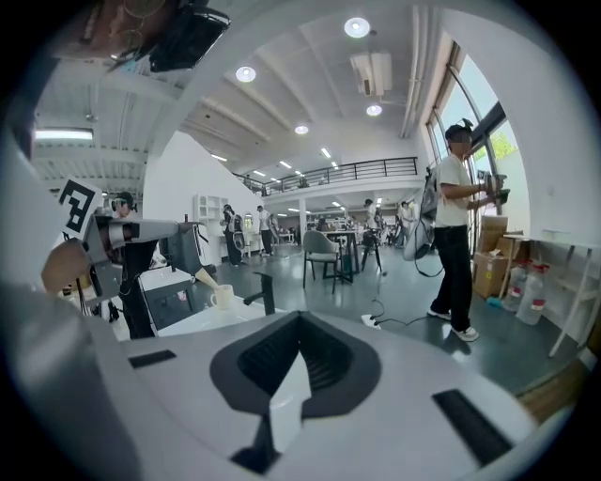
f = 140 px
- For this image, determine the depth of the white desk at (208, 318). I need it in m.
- 0.49 m, roughly.
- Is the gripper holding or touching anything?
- The gripper doesn't appear to be holding any object.
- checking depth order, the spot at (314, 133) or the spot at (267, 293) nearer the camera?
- The spot at (267, 293) is the nearer one.
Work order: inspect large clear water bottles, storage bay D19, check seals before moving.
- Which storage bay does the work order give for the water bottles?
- Bay D19
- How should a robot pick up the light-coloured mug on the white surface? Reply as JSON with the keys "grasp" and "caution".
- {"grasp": "close gently on the handle or around the sides", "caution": "keep it upright and avoid knocking the object sticking out of it"}
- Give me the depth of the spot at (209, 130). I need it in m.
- It's about 4.79 m away.
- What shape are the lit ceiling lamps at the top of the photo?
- Round
